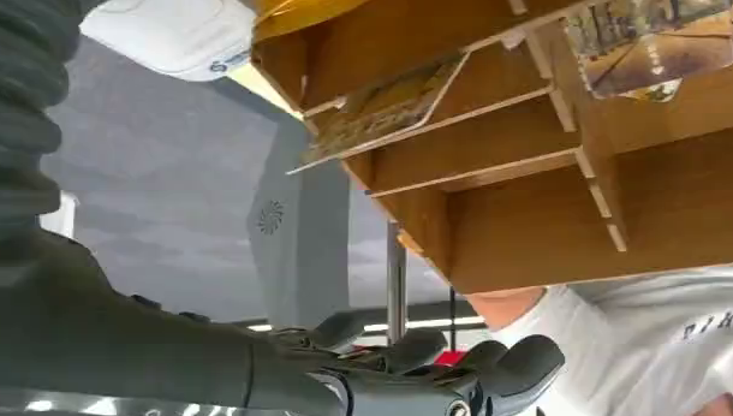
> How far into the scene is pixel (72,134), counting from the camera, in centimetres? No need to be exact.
197 centimetres
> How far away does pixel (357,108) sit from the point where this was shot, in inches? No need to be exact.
7 inches
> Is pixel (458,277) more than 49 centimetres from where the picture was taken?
nope
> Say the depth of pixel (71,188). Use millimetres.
2447 millimetres
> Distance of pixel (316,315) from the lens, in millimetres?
1249 millimetres
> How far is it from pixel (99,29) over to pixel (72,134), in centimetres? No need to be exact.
198 centimetres
